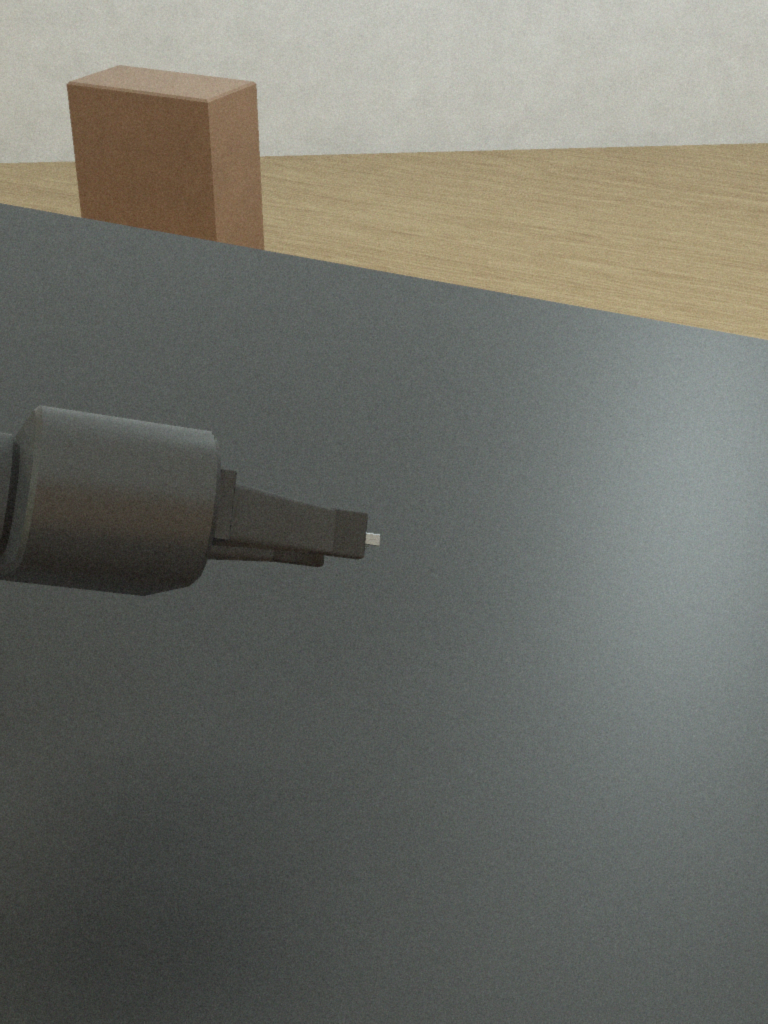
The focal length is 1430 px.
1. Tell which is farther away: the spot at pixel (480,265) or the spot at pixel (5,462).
the spot at pixel (480,265)
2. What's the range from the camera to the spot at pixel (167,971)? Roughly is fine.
49 centimetres
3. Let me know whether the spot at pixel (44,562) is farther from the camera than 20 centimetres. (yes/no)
yes
